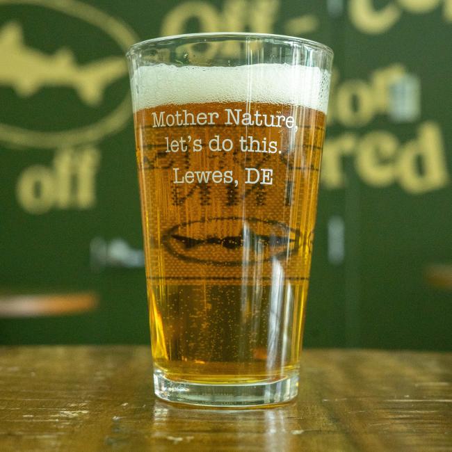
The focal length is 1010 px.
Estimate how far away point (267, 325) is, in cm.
42.3
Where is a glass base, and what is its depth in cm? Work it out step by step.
Position in the image: (226, 391)
Opposite edges: (155, 391), (297, 393)
Size in pixels = √((297 - 155)² + (393 - 391)²) = 142 px
True size ≈ 5.8 cm
Depth = focal length · true size / size in pixels = 1010 · 5.8 / 142 = 41.3 cm
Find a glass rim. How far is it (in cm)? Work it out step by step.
Position in the image: (233, 35)
Opposite edges: (131, 45), (332, 49)
Size in pixels = √((332 - 131)² + (49 - 45)²) = 201 px
True size ≈ 8.4 cm
Depth = focal length · true size / size in pixels = 1010 · 8.4 / 201 = 42.2 cm
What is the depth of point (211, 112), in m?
0.419
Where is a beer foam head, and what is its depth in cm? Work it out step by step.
Position in the image: (231, 85)
Opposite edges: (133, 85), (329, 85)
Size in pixels = 329 - 133 = 196 px
True size ≈ 8.3 cm
Depth = focal length · true size / size in pixels = 1010 · 8.3 / 196 = 42.8 cm
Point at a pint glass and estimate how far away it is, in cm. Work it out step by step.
Position in the image: (227, 208)
Opposite edges: (224, 405), (230, 33)
Size in pixels = √((230 - 224)² + (405 - 33)²) = 372 px
True size ≈ 15.6 cm
Depth = focal length · true size / size in pixels = 1010 · 15.6 / 372 = 42.4 cm
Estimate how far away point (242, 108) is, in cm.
41.7
